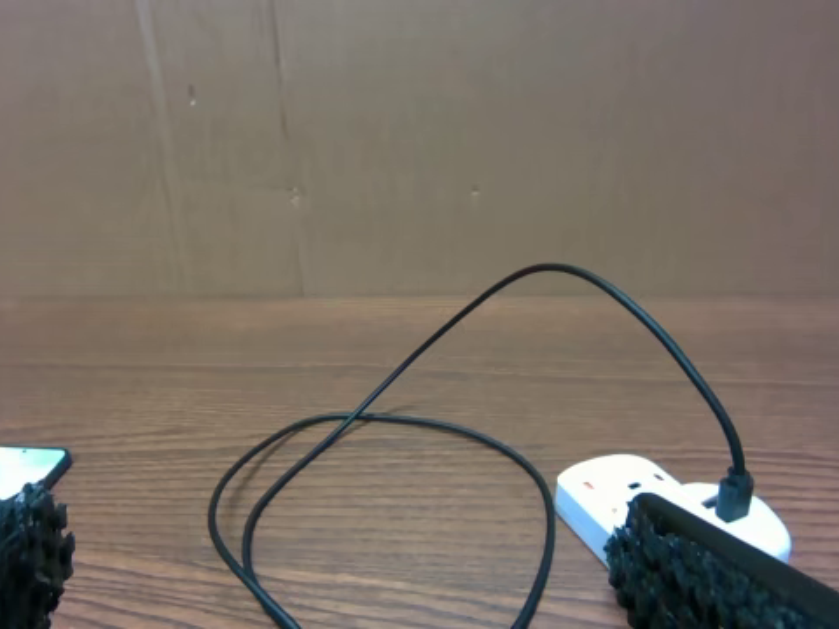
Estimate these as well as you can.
With the gripper as reference, the phone sits to the left.
